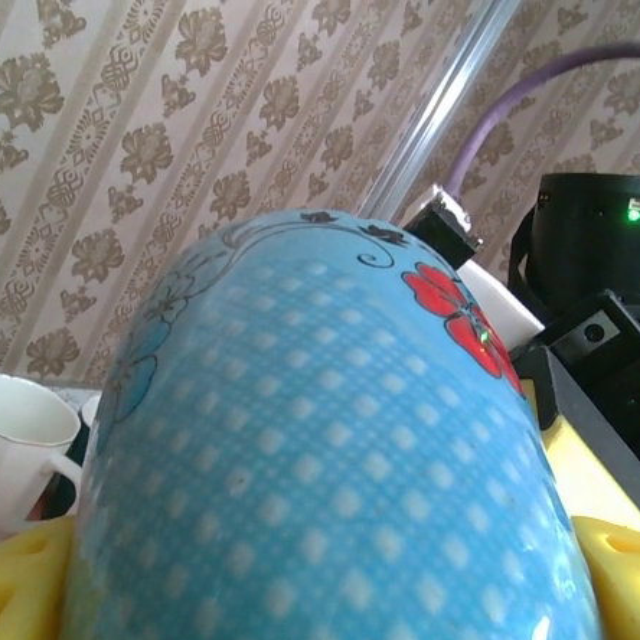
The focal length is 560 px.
**Question:** Gripper frame: the red flower at (438, 294)'s up/down offset from the tool axis in centimeters?
**Answer:** 4.0 up

**Question:** is the red flower at (438, 294) more right than the gripper fingers
Answer yes or no.
**Answer:** Yes

**Question:** How far does the hand need to go straight ahead to be even with the red flower at (438, 294) in centimeters? Number only.
**Answer:** 1.5

